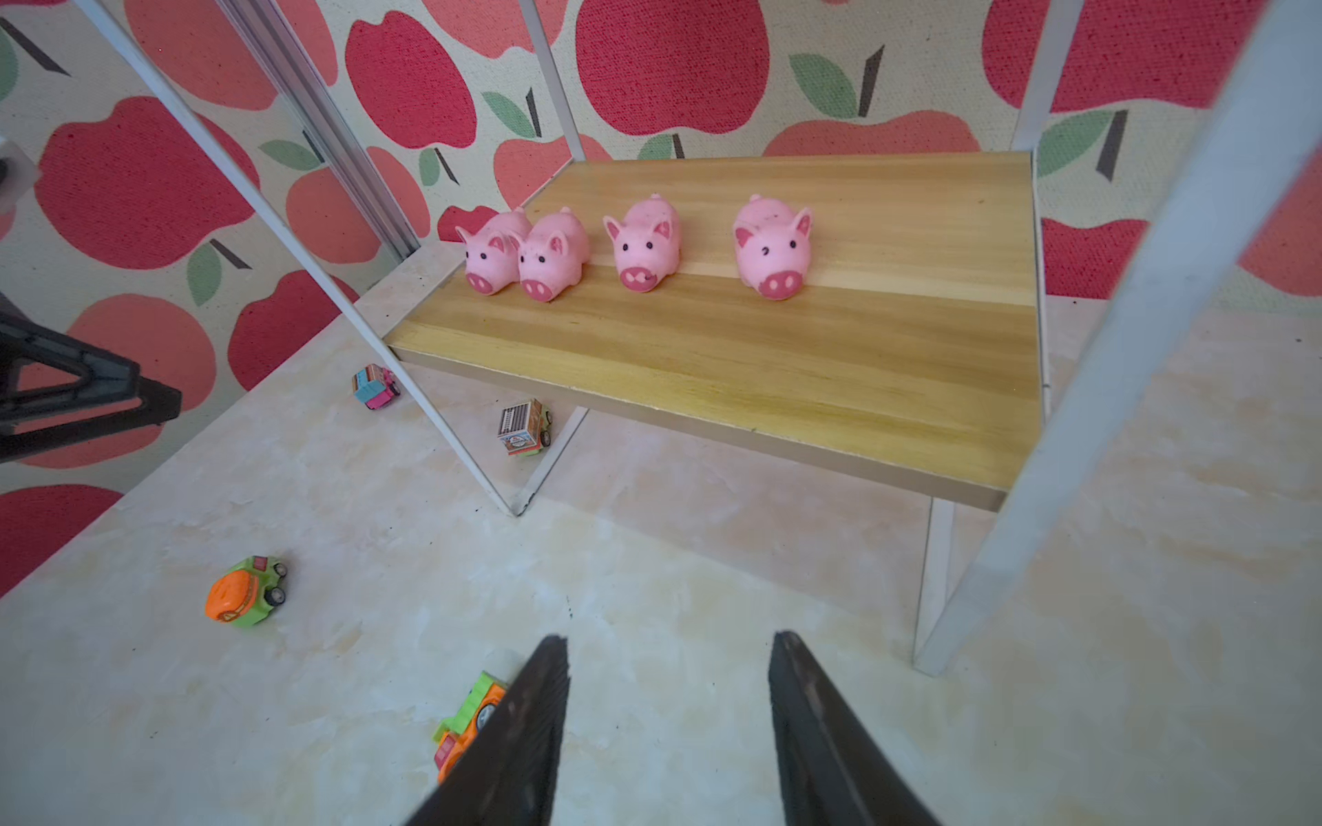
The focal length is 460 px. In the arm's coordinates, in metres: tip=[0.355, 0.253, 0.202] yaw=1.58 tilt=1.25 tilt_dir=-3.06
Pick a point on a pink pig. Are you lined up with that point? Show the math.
Pink pig: pixel (773, 250)
Going straight down, the gripper lands at: (747, 786)
Offset right in the picture ≈ 0.045 m
Offset up in the picture ≈ 0.140 m
Picture right, in the arm's axes = (cos(yaw), sin(yaw)) = (cos(1.58), sin(1.58)) = (-0.009, 1.000)
Picture up, in the arm's axes = (-sin(yaw), cos(yaw)) = (-1.000, -0.009)
Move = offset right × picture right + offset up × picture up = 0.045 × (-0.009, 1.000) + 0.140 × (-1.000, -0.009) = (-0.140, 0.044) m
Goal = tip + move = (0.355, 0.253) + (-0.140, 0.044) = (0.215, 0.297) m
Length of the move = √((-0.140)² + 0.044²) = 0.147 m
Lined up (within 0.02 m)? 0.147 ≥ 0.02, so no
